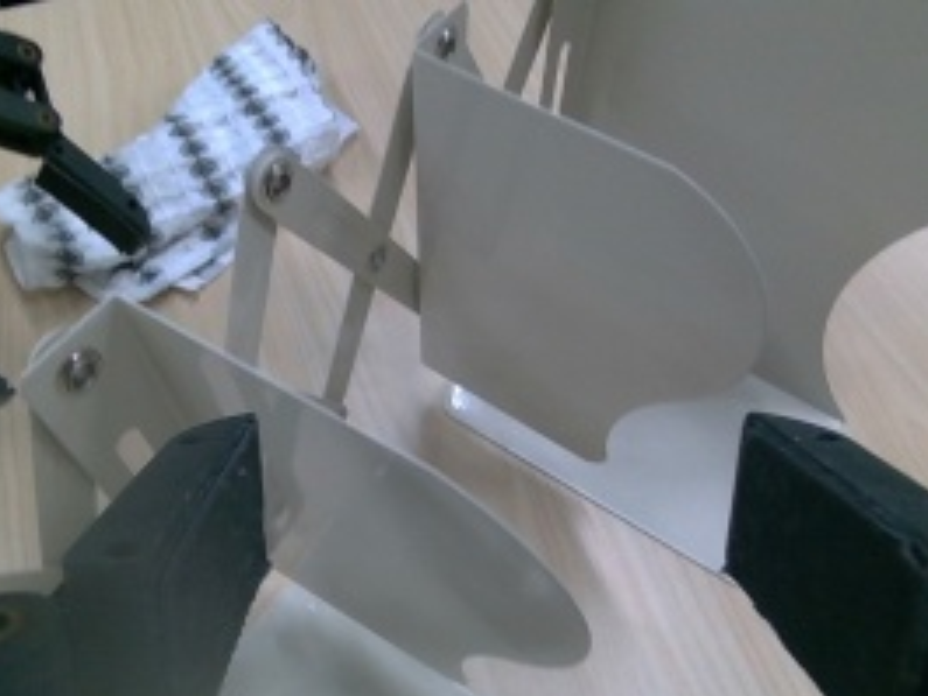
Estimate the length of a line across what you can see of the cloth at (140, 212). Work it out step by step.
Actual size ≈ 15.4 cm
Endpoints: (24, 285), (320, 99)
Apparent size = sqrt((320 - 24)^2 + (285 - 99)^2) = 350 px
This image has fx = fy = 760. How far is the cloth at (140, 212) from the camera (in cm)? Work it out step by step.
Depth = focal length * actual size / apparent size = 760 * 15.4 / 350 = 33.4 cm
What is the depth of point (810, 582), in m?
0.085
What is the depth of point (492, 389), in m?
0.269
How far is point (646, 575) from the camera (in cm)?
26.6
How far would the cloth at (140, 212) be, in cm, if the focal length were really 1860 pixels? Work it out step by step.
Depth = focal length * actual size / apparent size = 1860 * 15.4 / 350 = 81.8 cm
